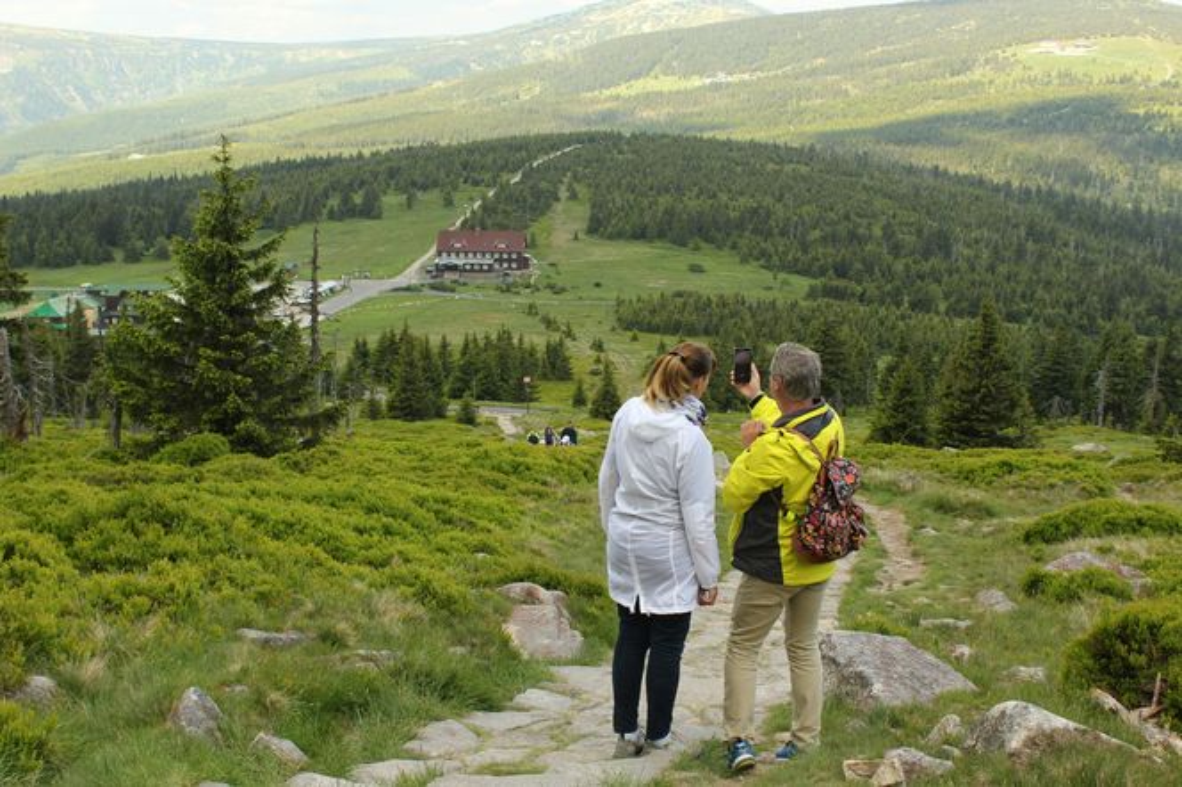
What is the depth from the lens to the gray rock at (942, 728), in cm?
710.9
